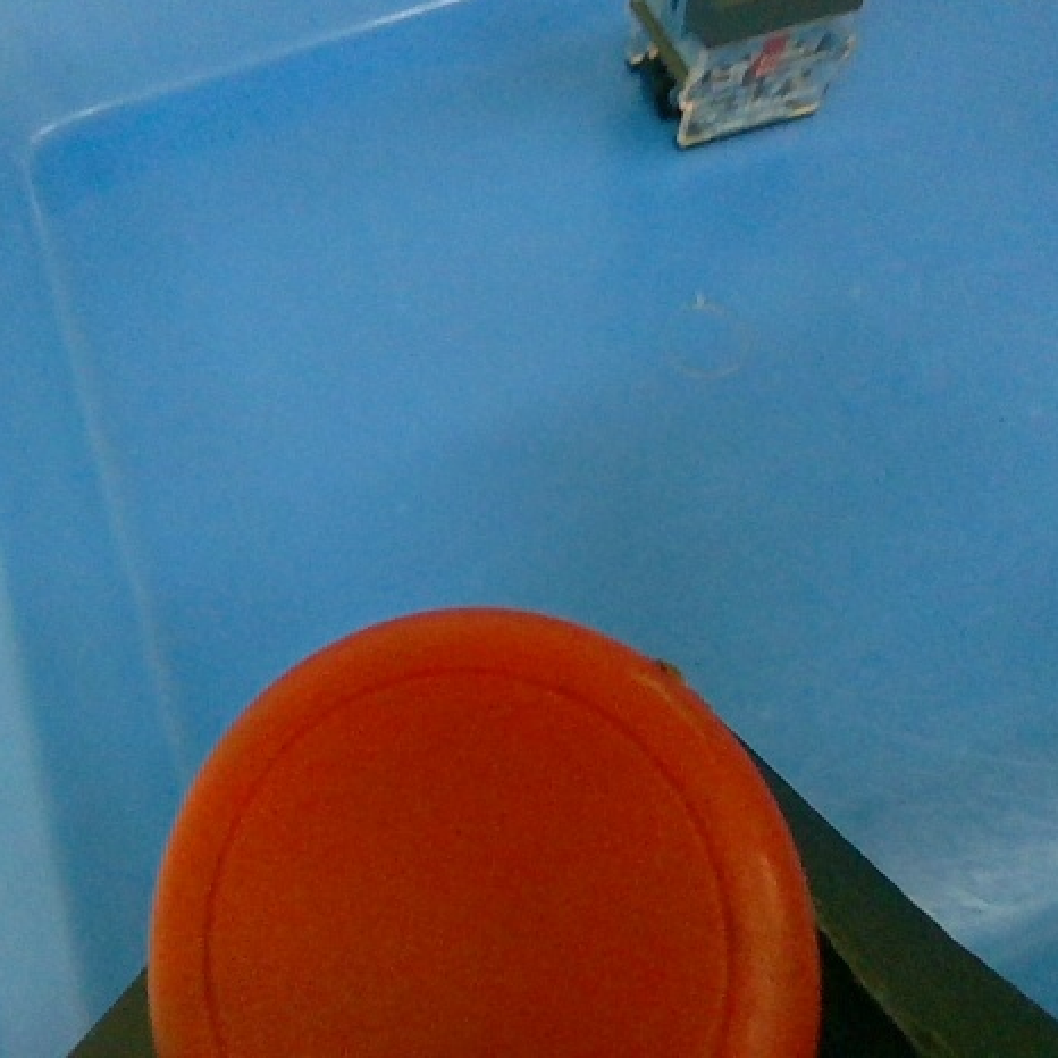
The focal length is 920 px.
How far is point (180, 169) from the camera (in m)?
0.193
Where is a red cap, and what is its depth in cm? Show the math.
Location: (484, 854)
Opposite edges: (173, 833), (788, 833)
Apparent span = 788 - 173 = 615 px
Actual span ≈ 4.3 cm
Distance from the camera = focal length · actual span / apparent span = 920 · 4.3 / 615 = 6.4 cm
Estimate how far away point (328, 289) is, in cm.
17.8
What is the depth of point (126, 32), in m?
0.191
